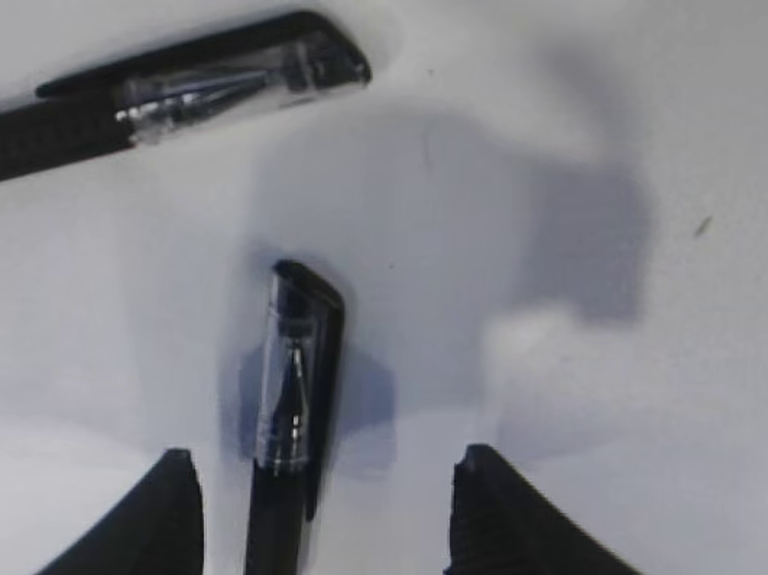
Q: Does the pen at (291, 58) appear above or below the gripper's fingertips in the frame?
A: above
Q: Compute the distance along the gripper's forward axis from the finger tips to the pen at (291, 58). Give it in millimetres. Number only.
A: 14
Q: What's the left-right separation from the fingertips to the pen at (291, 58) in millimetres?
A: left 4
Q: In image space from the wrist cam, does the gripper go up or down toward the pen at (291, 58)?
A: up
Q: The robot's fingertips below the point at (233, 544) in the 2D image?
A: no
